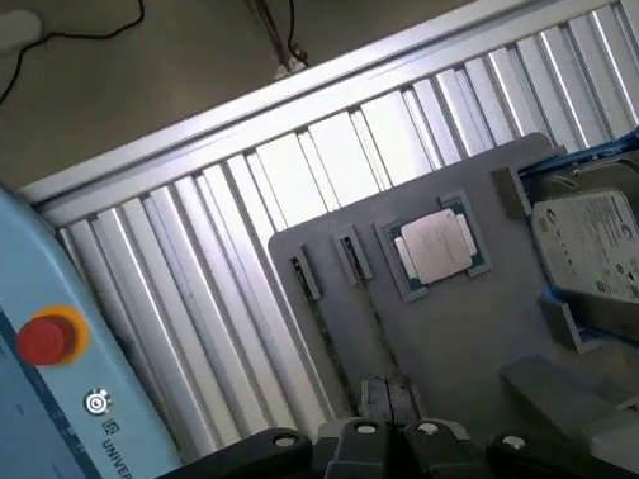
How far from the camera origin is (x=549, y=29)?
1.123ft

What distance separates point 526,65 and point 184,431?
0.36 m

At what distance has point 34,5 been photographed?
1.26m

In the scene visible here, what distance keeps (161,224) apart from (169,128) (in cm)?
6.8

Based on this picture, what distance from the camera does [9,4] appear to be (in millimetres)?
1266

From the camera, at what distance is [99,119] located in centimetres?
124.6

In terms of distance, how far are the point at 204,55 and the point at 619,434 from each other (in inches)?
48.25

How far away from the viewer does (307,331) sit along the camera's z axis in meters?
0.35

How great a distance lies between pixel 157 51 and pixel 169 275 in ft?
3.43

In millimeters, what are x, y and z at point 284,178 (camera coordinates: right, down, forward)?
(-24, -43, 352)

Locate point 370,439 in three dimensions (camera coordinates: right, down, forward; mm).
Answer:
(11, 41, 103)

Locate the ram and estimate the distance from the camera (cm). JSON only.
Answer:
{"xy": [326, 335], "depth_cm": 34.6}

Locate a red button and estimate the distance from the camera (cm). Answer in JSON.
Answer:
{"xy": [46, 340], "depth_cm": 30.0}

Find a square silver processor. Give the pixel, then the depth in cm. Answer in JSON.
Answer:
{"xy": [438, 246], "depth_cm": 32.6}

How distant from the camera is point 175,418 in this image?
0.36 metres

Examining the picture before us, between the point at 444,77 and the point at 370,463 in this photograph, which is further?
the point at 444,77

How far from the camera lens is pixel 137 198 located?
0.36m

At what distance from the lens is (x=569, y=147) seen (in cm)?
34.2

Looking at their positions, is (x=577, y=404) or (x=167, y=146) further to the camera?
(x=167, y=146)
